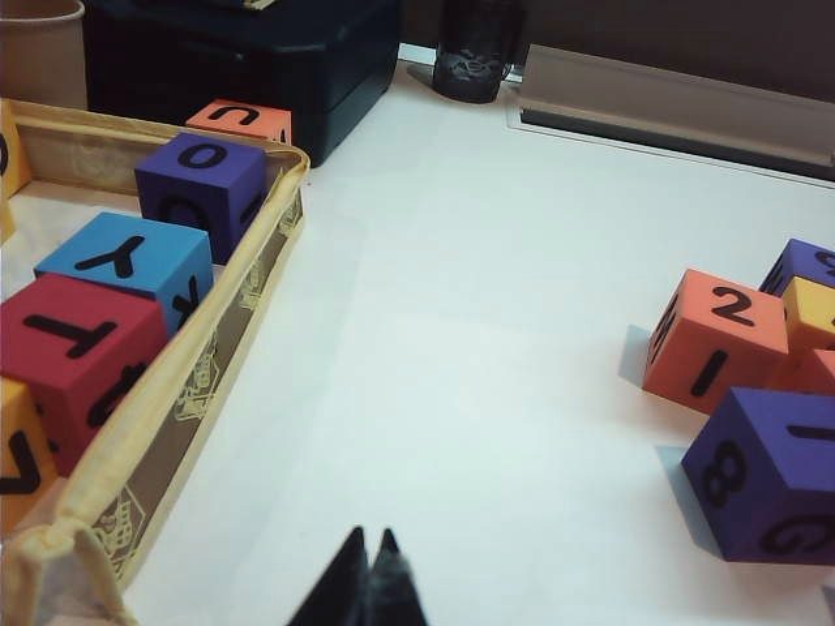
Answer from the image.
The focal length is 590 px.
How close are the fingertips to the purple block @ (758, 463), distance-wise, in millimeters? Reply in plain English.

The purple block @ (758, 463) sits 187 millimeters from the gripper's fingertips.

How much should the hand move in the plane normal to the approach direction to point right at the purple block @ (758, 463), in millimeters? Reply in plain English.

The in-plane displacement from the gripper axis to the purple block @ (758, 463) amounts to 133 millimeters to the right and 79 millimeters down.

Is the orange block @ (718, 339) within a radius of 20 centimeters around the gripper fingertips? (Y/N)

N.

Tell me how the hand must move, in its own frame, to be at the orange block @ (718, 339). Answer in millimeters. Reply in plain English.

Using the gripper's own axes, the move from the fingertips to the orange block @ (718, 339) is 144 millimeters to the right, 67 millimeters down and 177 millimeters forward.

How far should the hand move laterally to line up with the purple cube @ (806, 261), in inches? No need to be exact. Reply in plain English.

The left/right gap between the gripper fingers and the purple cube @ (806, 261) measures 9 inches to the right.

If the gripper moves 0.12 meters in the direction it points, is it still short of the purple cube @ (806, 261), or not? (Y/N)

Y.

